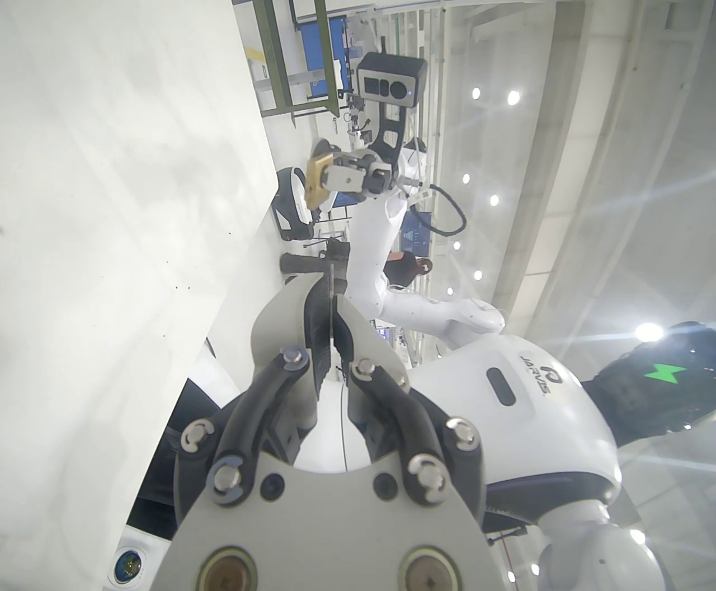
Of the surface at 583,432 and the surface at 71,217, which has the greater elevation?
the surface at 583,432
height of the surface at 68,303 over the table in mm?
0 mm
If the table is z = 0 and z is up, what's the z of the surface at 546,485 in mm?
428 mm
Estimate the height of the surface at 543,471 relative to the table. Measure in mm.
422 mm
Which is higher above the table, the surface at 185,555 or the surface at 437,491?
the surface at 437,491
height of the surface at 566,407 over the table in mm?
479 mm
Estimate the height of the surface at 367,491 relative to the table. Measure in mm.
193 mm
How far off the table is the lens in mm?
195 mm
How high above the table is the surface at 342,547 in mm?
187 mm
